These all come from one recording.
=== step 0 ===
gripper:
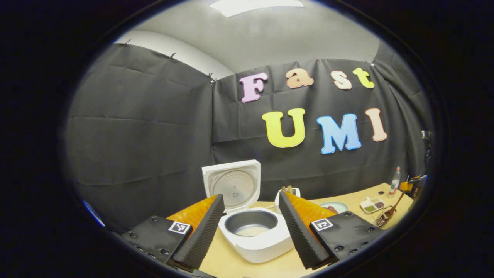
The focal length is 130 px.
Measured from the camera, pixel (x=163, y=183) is 66.9 centimetres away.
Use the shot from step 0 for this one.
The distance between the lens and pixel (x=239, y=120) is 115.1 centimetres.
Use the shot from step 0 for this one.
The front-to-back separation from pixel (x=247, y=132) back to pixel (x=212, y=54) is 109.7 centimetres.
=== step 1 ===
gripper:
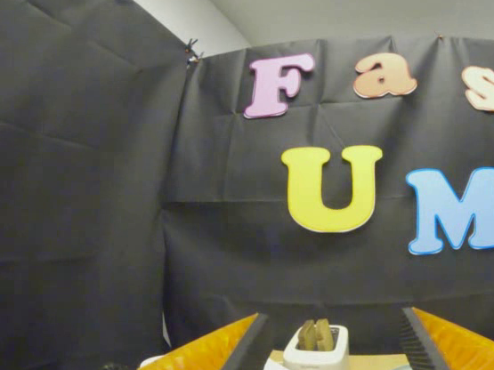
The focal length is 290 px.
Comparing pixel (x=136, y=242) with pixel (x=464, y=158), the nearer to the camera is pixel (x=464, y=158).
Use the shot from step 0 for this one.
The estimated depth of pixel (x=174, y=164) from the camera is 79.8 centimetres.
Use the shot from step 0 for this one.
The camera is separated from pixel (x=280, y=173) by 91.3 centimetres.
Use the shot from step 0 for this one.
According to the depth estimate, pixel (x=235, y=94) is 123.9 centimetres from the camera.
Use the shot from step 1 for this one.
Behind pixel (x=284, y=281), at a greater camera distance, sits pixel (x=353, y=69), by 14.5 centimetres.
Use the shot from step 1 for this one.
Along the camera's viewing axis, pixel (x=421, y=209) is 77.7 centimetres out.
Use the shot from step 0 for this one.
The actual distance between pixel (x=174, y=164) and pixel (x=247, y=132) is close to 69.0 centimetres.
